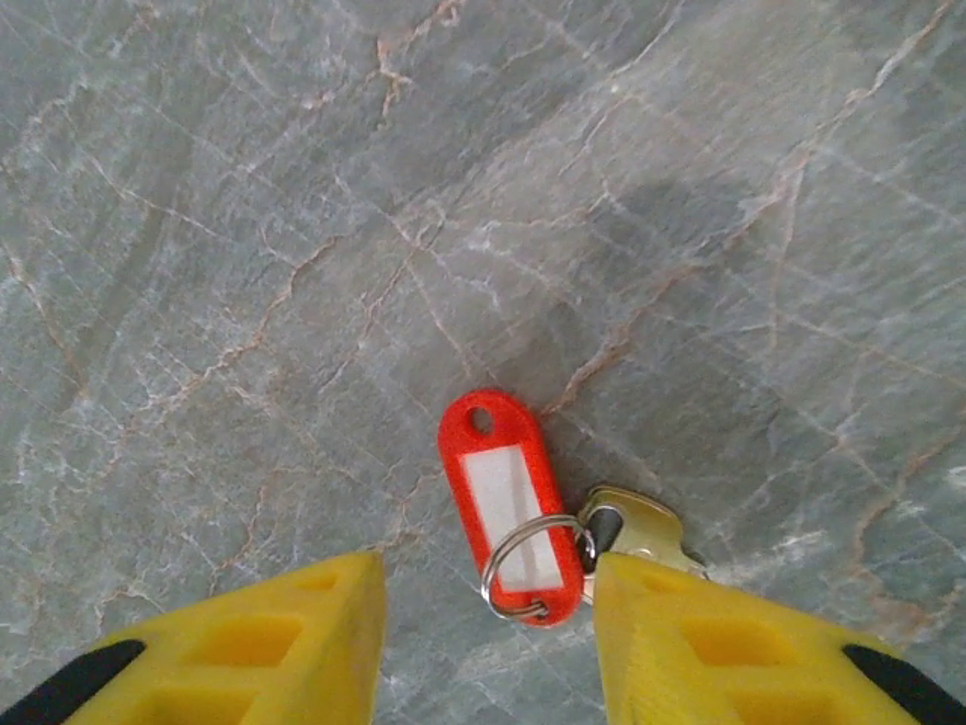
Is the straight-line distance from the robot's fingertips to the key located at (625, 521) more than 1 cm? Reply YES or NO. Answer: YES
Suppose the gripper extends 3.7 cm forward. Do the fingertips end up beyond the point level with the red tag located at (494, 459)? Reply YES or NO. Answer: YES
